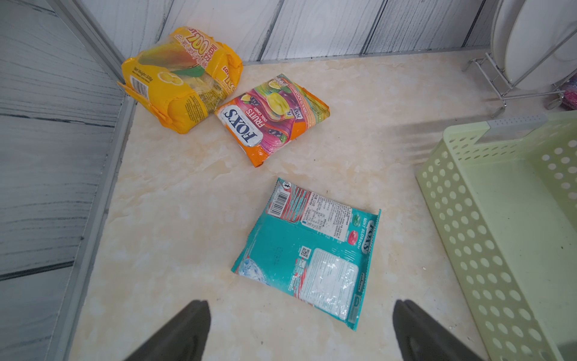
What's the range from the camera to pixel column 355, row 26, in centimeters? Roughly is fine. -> Roughly 40 cm.
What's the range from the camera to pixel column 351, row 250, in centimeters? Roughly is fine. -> Roughly 25 cm.
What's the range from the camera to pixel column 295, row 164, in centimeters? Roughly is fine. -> Roughly 32 cm.
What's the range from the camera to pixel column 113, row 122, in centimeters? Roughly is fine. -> Roughly 39 cm.
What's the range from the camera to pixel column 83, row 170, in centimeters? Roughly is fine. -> Roughly 33 cm.
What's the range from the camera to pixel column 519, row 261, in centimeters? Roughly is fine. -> Roughly 25 cm.
